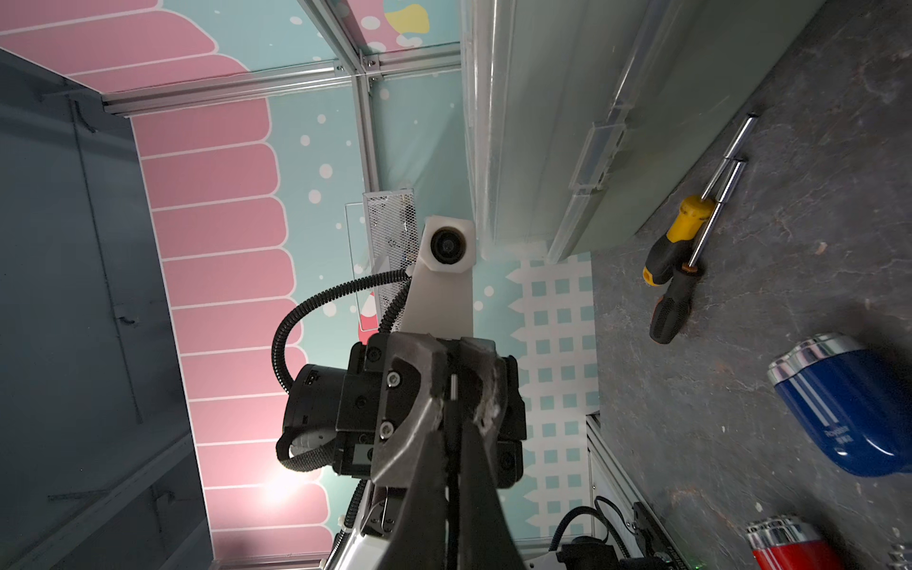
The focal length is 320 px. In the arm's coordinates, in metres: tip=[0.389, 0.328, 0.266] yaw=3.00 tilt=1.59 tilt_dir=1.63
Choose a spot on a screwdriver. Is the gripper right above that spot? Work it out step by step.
Screwdriver: at (672, 307)
Spot straight below the gripper: right of the image
Gap right in the image: about 0.162 m (measured in the arm's xy plane; from this camera angle, the point appears left of the landing spot)
Gap up in the image: about -0.210 m
Image right, in the arm's axes = (cos(yaw), sin(yaw)) = (cos(3.00), sin(3.00)) = (-0.990, 0.141)
Image up, in the arm's axes = (-sin(yaw), cos(yaw)) = (-0.141, -0.990)
Move = gap right * image right + gap up * image up = 0.162 * (-0.990, 0.141) + (-0.210) * (-0.141, -0.990) = (-0.131, 0.231) m
New position = tip + move = (0.389, 0.328) + (-0.131, 0.231) = (0.258, 0.559) m
Length of the move = sqrt((-0.131)^2 + 0.231^2) = 0.266 m
Lined up (within 0.02 m)? 0.266 >= 0.02, so no
